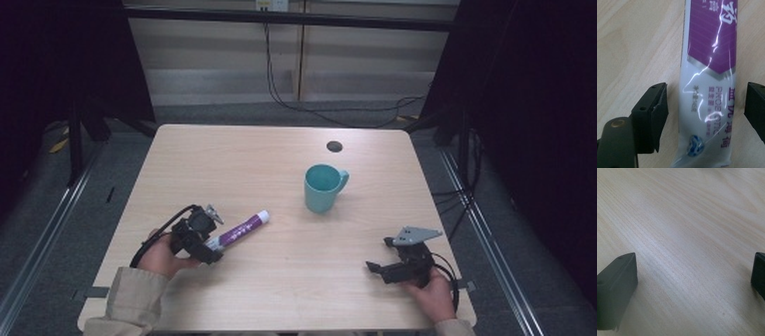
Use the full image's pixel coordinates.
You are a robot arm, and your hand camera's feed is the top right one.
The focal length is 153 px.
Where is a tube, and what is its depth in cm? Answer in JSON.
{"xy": [708, 87], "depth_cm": 9.3}
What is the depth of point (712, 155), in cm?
9.5
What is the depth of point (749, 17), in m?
0.12
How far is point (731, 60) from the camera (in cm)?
9.2
